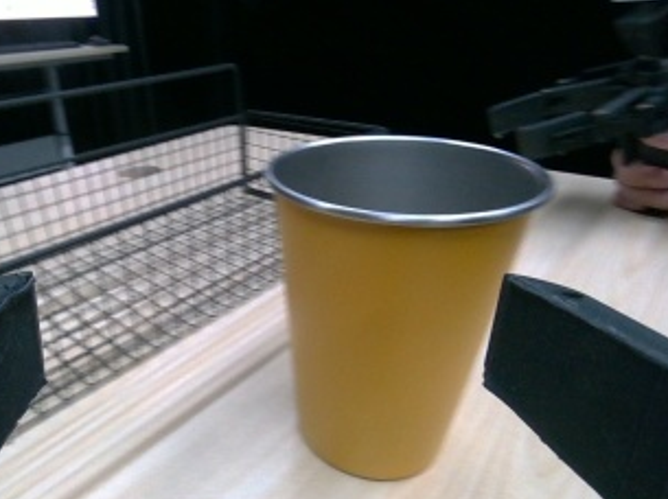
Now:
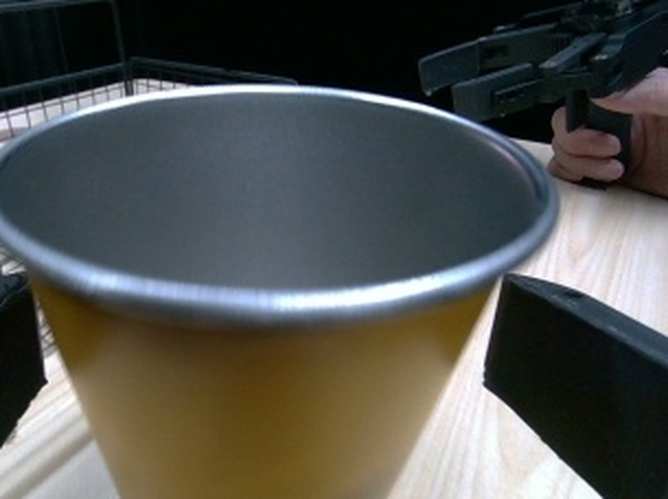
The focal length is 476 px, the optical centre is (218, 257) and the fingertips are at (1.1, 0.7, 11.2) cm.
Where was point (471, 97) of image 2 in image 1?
[532, 138]
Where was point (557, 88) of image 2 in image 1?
[607, 130]
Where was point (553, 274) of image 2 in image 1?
[605, 285]
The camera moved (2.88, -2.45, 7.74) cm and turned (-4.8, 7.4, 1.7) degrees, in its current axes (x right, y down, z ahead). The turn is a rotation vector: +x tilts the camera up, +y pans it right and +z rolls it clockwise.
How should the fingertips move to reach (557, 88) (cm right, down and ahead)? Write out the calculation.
In image 1: (607, 130)
Lens distortion: small
With the camera's turn undone = (607, 130) rotated by (4.8, -7.4, -1.7) degrees = (518, 90)
Disparity in x = 518 - 557 = -39 px
Pixels from centre = 518 - 218 = 300 px
Depth = (focal length · move right - pixels from centre · move ahead) / disparity = (476 · 2.88 - 300 · 7.74) / (-39) = (1370.88 - 2322) / (-39) = -951.12 / (-39) = 24.4 cm
Right of the camera ≈ 17.6 cm
Down from the camera ≈ -8.8 cm
Offset = (right, down, depth) - fingertips = (17.6, -8.8, 24.4) - (1.1, 0.7, 11.2) = (16.5, -9.5, 13.2) cm
Between the fingers? no
